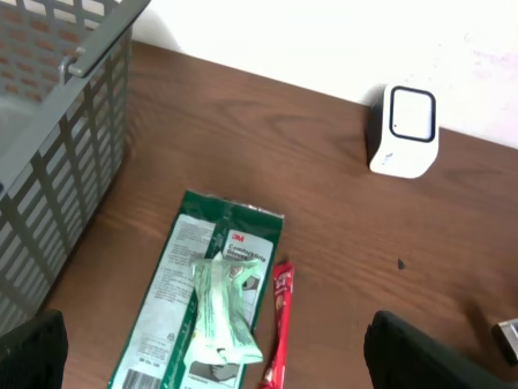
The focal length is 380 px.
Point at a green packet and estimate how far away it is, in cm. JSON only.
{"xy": [230, 227], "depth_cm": 49.5}
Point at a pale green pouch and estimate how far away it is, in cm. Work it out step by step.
Location: (223, 342)
Edge pixels: (223, 364), (225, 260)
Size in the image = sqrt((225 - 223)^2 + (364 - 260)^2) = 104 px
Real size: about 11.1 cm
Distance from the camera = focal length * real size / size in the image = 380 * 11.1 / 104 = 40.6 cm
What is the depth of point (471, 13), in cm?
49.9
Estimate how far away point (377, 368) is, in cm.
8.9
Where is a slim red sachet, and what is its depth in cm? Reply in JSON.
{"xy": [271, 384], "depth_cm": 40.0}
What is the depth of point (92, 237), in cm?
47.9
